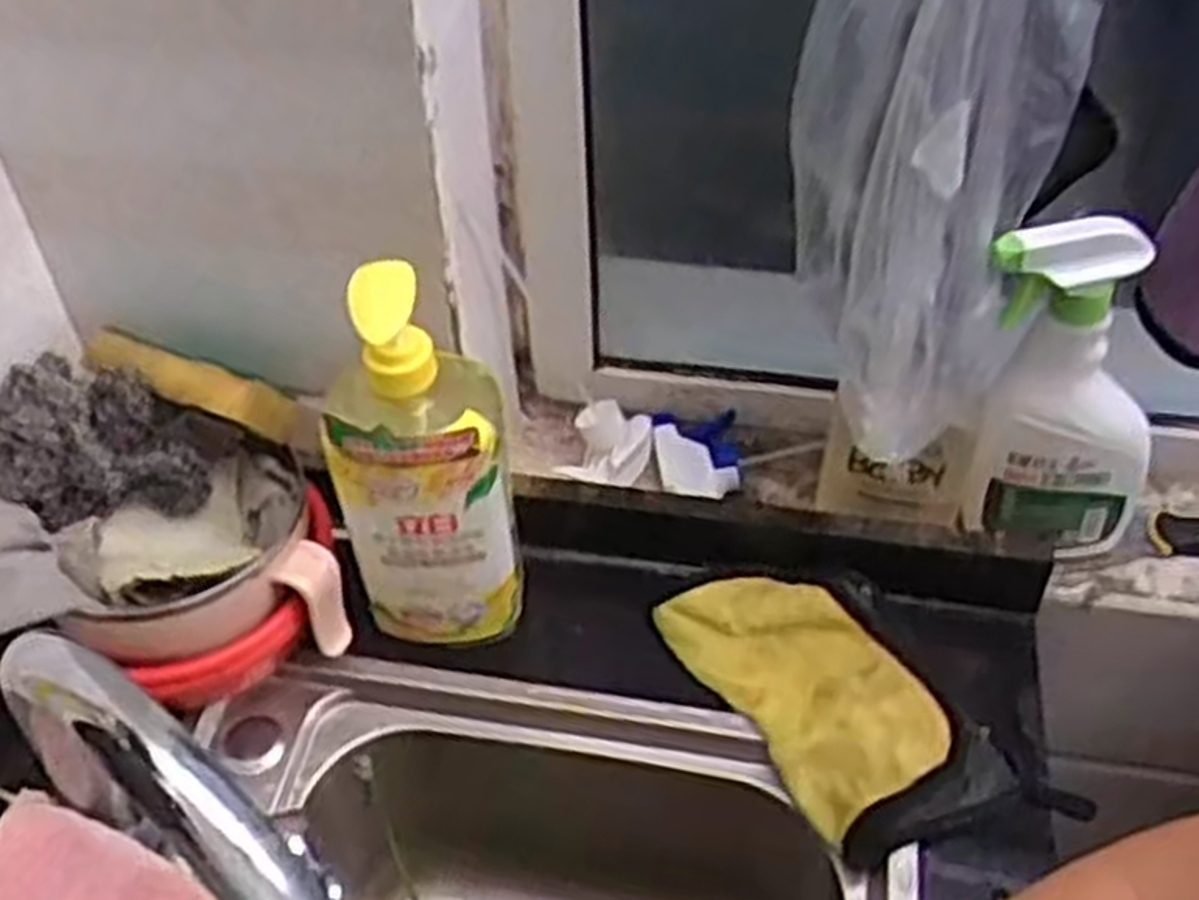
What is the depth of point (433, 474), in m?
0.644
